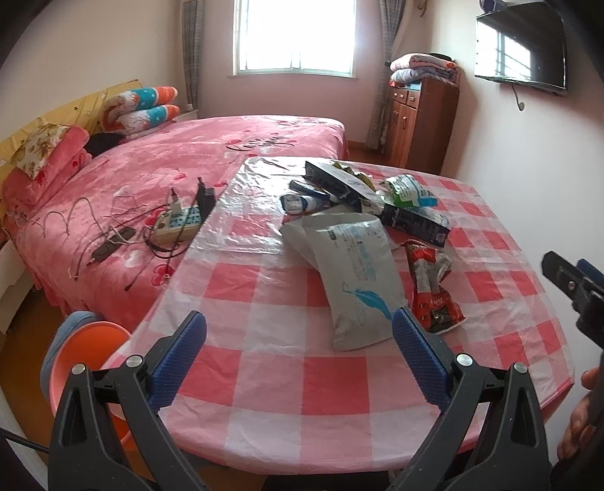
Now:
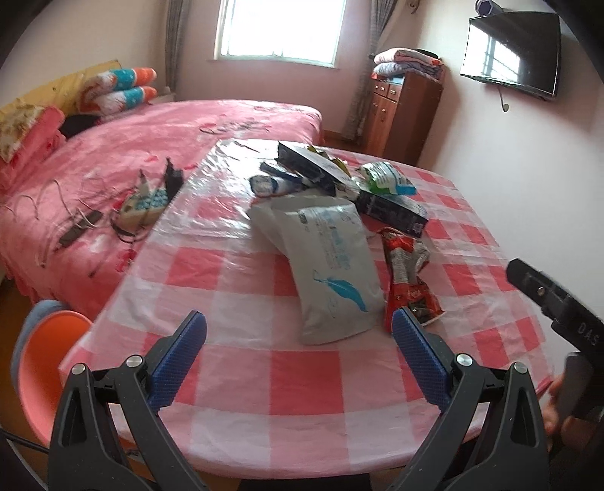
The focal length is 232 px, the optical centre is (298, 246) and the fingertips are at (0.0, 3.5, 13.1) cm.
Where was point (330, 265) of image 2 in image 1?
[358, 277]
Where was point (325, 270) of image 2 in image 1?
[353, 282]
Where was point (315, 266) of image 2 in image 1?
[344, 278]
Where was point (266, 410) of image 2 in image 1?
[298, 411]
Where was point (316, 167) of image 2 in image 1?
[342, 184]
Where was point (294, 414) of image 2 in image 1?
[324, 414]
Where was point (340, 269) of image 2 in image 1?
[367, 281]
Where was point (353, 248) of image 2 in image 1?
[379, 261]
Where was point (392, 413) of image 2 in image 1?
[413, 414]
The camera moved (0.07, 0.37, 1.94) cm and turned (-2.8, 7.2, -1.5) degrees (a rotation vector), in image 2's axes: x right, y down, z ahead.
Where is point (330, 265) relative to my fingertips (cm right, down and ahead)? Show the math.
Same point in image 1: (358, 277)
Lens distortion: small
Without the rotation = (358, 277) rotated by (2.8, -7.2, 1.5) degrees = (327, 266)
Parallax in x = 327 - 330 = -3 px, too small to triangulate
Estimated depth ≈ 20.1 cm
Right of the camera = (x - centre x) × depth / focal length = (330 - 298) × 20.1 / 232 = 2.8 cm
Down from the camera = (y - centre y) × depth / focal length = (265 - 246) × 20.1 / 232 = 1.6 cm
From the fingertips = (right, down, depth) - fingertips = (2.8, 1.6, 20.1) - (0.0, 3.5, 13.1) = (2.8, -1.9, 7.0) cm
Would closing now pinch that exact spot? no
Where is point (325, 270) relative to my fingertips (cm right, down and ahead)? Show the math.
Same point in image 1: (353, 282)
Lens distortion: small
Without the rotation = (353, 282) rotated by (2.8, -7.2, 1.5) degrees = (322, 271)
Parallax in x = 322 - 325 = -3 px, too small to triangulate
Estimated depth ≈ 19.8 cm
Right of the camera = (x - centre x) × depth / focal length = (325 - 298) × 19.8 / 232 = 2.3 cm
Down from the camera = (y - centre y) × depth / focal length = (270 - 246) × 19.8 / 232 = 2.0 cm
From the fingertips = (right, down, depth) - fingertips = (2.3, 2.0, 19.8) - (0.0, 3.5, 13.1) = (2.3, -1.5, 6.7) cm
Would closing now pinch that exact spot? no
